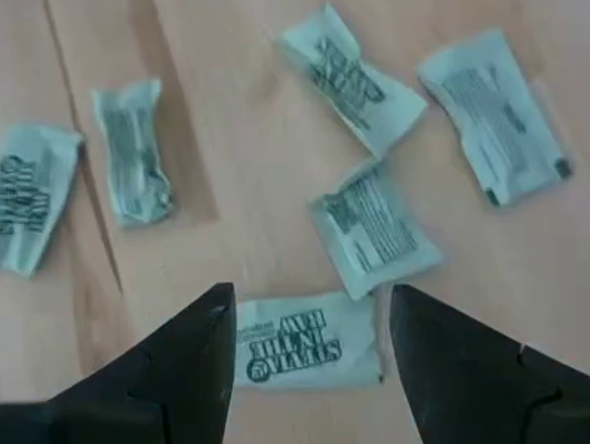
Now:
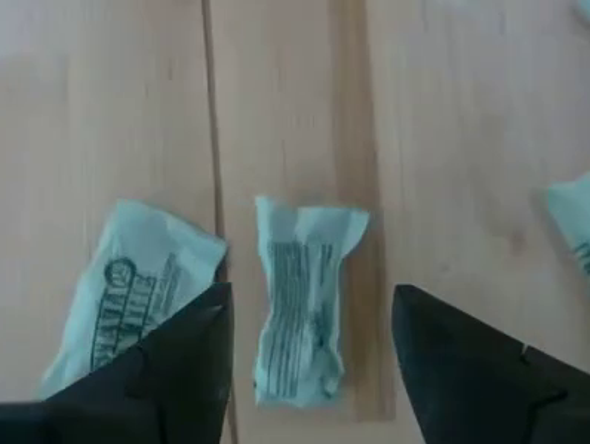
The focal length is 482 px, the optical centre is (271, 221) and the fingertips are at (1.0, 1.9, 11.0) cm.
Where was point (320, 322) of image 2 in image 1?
[148, 157]
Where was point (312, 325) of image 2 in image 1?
[140, 158]
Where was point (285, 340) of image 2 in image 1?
[125, 172]
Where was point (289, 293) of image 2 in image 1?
[121, 141]
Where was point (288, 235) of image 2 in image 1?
[113, 105]
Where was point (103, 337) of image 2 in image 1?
[4, 205]
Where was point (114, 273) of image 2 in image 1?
[6, 165]
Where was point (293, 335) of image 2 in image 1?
[130, 168]
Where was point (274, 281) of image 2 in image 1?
[109, 134]
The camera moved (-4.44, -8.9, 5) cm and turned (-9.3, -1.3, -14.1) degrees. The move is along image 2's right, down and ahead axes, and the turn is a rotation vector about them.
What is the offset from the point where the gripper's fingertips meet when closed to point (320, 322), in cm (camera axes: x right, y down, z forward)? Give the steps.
Match in image 1: (148, 157)
Lens distortion: small
Corrected for the turn = (148, 157) rotated by (9.3, 1.3, 14.1) degrees = (185, 48)
Disparity in y = 48 − 322 = -274 px
Pixels from centre = 48 − 221 = -173 px
Depth = (focal length × move down − pixels from centre × move ahead) / disparity = (482 × (-8.9) − (-173) × 5) / (-274) = (-4289.8 − (-865)) / (-274) = -3424.8 / (-274) = 12.5 cm
Right of the camera = (x − centre x) × depth / focal length = (320 − 271) × 12.5 / 482 = 1.3 cm
Down from the camera = (y − centre y) × depth / focal length = (322 − 221) × 12.5 / 482 = 2.6 cm
Offset = (right, down, depth) − fingertips = (1.3, 2.6, 12.5) − (1.0, 1.9, 11.0) = (0.3, 0.7, 1.5) cm
Between the fingers? maybe
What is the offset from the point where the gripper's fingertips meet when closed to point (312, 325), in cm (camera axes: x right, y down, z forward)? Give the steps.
Match in image 1: (140, 158)
Lens distortion: small
Corrected for the turn = (140, 158) rotated by (9.3, 1.3, 14.1) degrees = (176, 47)
Disparity in y = 47 − 325 = -278 px
Pixels from centre = 47 − 221 = -174 px
Depth = (focal length × move down − pixels from centre × move ahead) / disparity = (482 × (-8.9) − (-174) × 5) / (-278) = (-4289.8 − (-870)) / (-278) = -3419.8 / (-278) = 12.3 cm
Right of the camera = (x − centre x) × depth / focal length = (312 − 271) × 12.3 / 482 = 1.0 cm
Down from the camera = (y − centre y) × depth / focal length = (325 − 221) × 12.3 / 482 = 2.7 cm
Offset = (right, down, depth) − fingertips = (1.0, 2.7, 12.3) − (1.0, 1.9, 11.0) = (0.0, 0.8, 1.3) cm
Between the fingers? maybe
